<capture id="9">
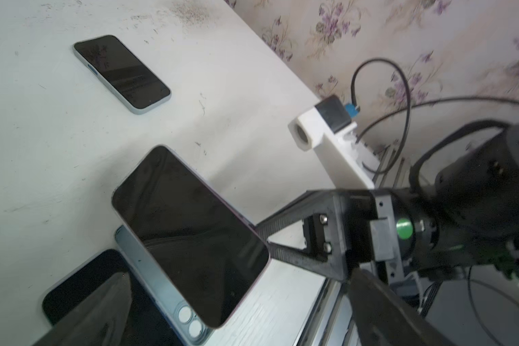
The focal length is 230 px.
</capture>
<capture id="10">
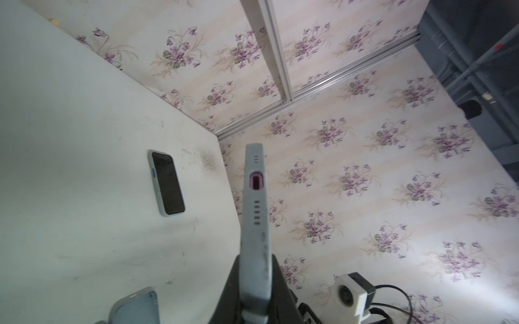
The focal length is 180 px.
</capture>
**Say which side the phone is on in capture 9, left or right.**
left

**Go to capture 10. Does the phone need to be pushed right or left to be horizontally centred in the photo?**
right

